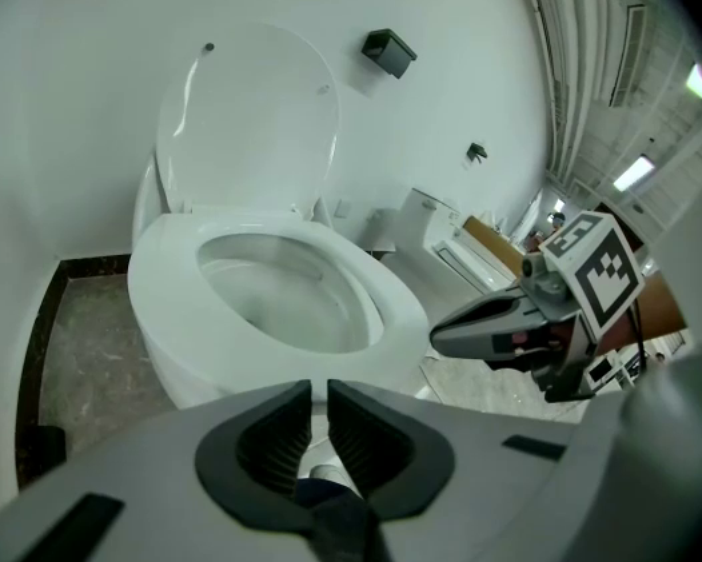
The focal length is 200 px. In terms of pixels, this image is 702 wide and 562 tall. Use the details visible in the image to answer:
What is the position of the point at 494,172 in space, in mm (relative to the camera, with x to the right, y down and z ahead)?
(1488, -1080, 1741)

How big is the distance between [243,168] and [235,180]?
30 millimetres

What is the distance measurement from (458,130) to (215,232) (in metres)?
1.50

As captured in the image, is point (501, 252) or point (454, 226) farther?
point (501, 252)

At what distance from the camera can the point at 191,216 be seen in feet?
0.83

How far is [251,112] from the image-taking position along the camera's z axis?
29.0 centimetres

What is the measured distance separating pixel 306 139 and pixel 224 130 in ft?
0.58

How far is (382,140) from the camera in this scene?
848 mm

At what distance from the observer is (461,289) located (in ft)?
2.92

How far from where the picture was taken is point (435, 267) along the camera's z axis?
962mm

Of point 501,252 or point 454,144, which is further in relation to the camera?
point 501,252

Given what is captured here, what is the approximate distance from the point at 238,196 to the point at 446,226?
3.510ft

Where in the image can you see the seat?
(390, 297)

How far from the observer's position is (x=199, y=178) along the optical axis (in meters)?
0.29

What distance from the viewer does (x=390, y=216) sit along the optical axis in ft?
4.23

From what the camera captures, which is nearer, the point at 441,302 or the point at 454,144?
the point at 441,302

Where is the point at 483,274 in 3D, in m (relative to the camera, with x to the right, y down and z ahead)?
(0.603, -0.030, 0.855)

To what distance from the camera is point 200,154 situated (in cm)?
26.7
